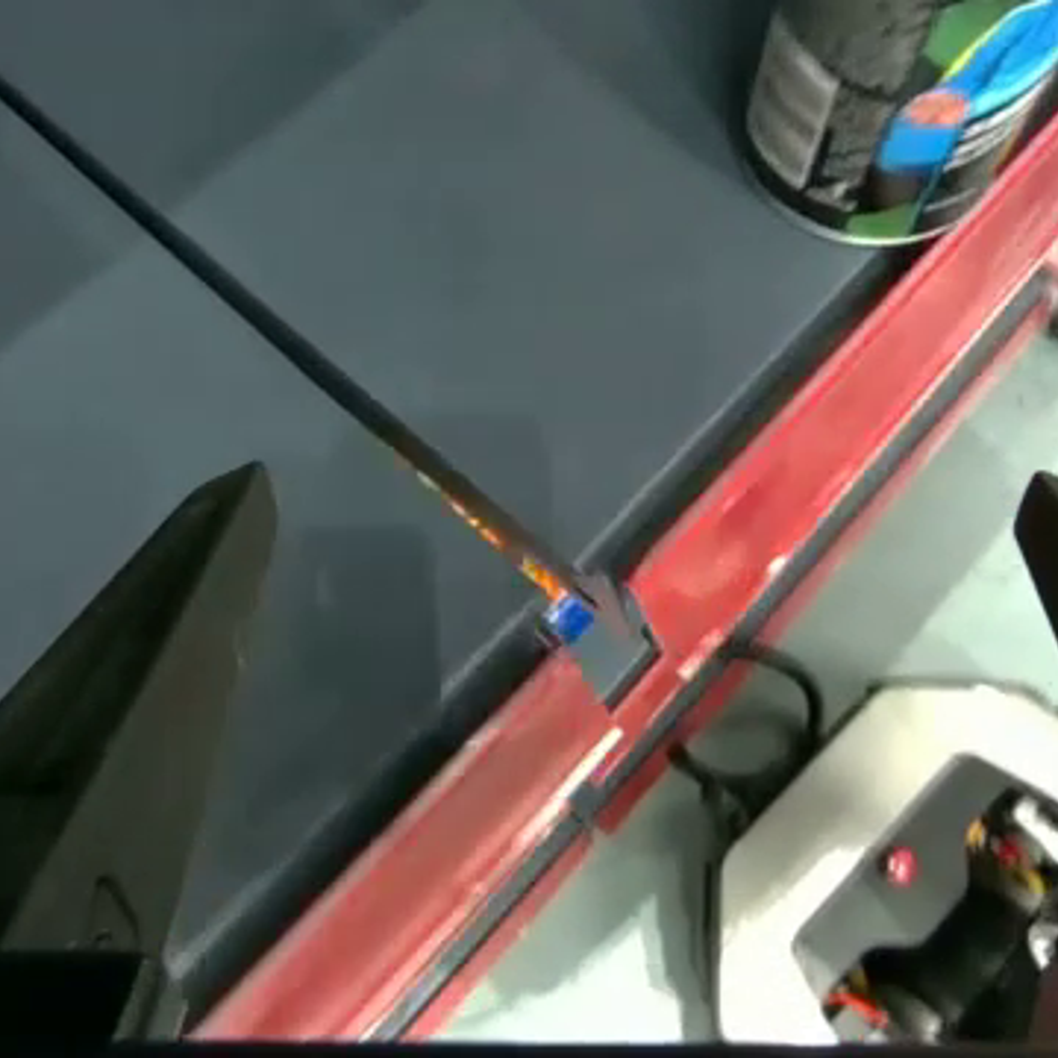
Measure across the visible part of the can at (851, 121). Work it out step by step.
Real size ≈ 6.1 cm
Edges: (747, 121), (1024, 121)
Apparent size = 1024 - 747 = 277 px
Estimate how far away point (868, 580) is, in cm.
117.0
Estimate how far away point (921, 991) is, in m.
0.943
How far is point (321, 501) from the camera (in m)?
0.214
